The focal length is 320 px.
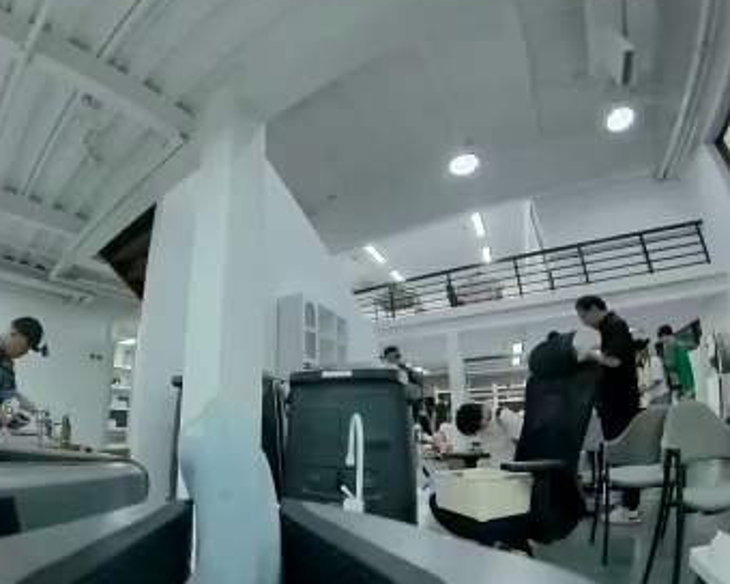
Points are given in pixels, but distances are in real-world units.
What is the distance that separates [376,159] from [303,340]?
417.5 centimetres

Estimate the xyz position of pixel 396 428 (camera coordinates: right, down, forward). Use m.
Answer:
(0.147, 0.541, 1.283)

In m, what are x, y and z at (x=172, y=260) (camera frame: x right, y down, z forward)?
(-1.193, -0.235, 1.822)

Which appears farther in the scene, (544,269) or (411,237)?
(411,237)

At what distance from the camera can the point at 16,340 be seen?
3.383 feet

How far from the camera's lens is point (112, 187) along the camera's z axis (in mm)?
1999

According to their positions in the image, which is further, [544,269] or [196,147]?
[544,269]

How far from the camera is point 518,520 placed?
0.965 meters

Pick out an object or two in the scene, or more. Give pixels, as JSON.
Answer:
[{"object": "soap bar", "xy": [226, 522]}]

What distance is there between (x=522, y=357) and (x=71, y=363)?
280.33 inches

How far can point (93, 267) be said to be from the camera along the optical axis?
274.5 centimetres

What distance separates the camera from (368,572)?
59 mm

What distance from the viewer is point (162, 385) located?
154.3 centimetres

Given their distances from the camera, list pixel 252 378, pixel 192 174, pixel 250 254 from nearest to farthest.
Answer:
pixel 252 378 < pixel 250 254 < pixel 192 174

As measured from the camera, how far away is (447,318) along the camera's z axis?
21.052 feet

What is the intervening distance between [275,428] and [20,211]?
286.5 cm

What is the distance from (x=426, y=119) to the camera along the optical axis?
201.19 inches

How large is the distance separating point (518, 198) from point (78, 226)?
715.2 centimetres
